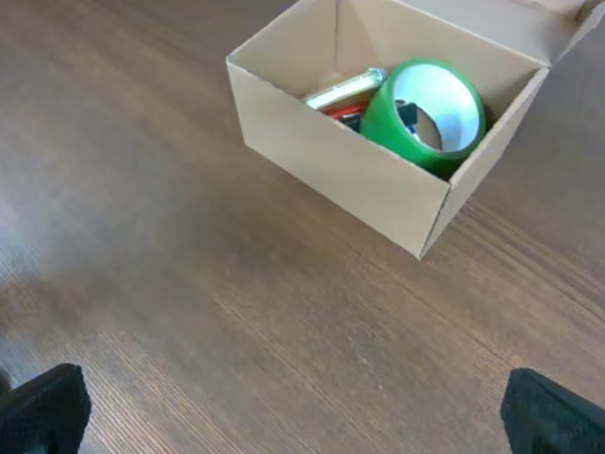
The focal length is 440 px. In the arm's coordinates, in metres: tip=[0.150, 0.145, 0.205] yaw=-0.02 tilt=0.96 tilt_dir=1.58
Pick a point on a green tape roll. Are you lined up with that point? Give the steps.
Green tape roll: at (425, 83)
Where the gripper would land if lowered vertically: (310, 451)
Offset right in the picture ≈ 0.100 m
Offset up in the picture ≈ 0.271 m
Picture right, in the arm's axes = (cos(yaw), sin(yaw)) = (cos(-0.02), sin(-0.02)) = (1.000, -0.020)
Picture up, in the arm's axes = (-sin(yaw), cos(yaw)) = (0.020, 1.000)
Move = offset right · picture right + offset up · picture up = 0.100 · (1.000, -0.020) + 0.271 · (0.020, 1.000) = (0.105, 0.269) m
Goal = tip + move = (0.150, 0.145) + (0.105, 0.269) = (0.255, 0.414) m
Distance to move = √(0.105² + 0.269²) = 0.289 m
Lined up (within 0.02 m)? 0.289 ≥ 0.02, so no
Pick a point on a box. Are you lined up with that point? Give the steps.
Box: at (504, 30)
Where the gripper would land if lowered vertically: (310, 451)
Offset right in the picture ≈ 0.154 m
Offset up in the picture ≈ 0.286 m
Picture right, in the arm's axes = (cos(yaw), sin(yaw)) = (cos(-0.02), sin(-0.02)) = (1.000, -0.020)
Picture up, in the arm's axes = (-sin(yaw), cos(yaw)) = (0.020, 1.000)
Move = offset right · picture right + offset up · picture up = 0.154 · (1.000, -0.020) + 0.286 · (0.020, 1.000) = (0.160, 0.283) m
Goal = tip + move = (0.150, 0.145) + (0.160, 0.283) = (0.310, 0.428) m
Distance to move = √(0.160² + 0.283²) = 0.325 m
Lined up (within 0.02 m)? 0.325 ≥ 0.02, so no
